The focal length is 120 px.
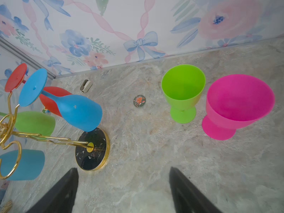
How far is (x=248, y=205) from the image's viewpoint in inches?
11.67

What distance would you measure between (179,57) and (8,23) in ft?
2.473

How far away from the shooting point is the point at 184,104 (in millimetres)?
270

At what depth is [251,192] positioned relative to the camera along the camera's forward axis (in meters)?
0.304

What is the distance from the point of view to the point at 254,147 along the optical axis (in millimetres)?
332

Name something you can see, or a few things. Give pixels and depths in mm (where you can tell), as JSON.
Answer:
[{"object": "pink glass", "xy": [239, 99]}, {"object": "standing green glass", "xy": [182, 88]}, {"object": "table", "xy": [146, 147], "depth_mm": 400}]

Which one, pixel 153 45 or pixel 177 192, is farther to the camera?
pixel 153 45

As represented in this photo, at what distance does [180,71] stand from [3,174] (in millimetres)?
492

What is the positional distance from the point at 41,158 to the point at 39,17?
50.5 cm

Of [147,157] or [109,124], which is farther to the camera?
[109,124]

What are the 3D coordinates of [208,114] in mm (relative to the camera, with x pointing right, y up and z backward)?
(128, -14, -259)

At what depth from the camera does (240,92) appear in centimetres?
25.2

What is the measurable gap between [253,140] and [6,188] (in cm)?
108.5

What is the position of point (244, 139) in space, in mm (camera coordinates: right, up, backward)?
(251, -78, -342)

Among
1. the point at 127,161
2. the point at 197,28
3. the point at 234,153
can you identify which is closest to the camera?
the point at 234,153

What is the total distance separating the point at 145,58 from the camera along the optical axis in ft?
1.831

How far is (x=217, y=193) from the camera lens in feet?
1.034

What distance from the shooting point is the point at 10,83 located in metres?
0.235
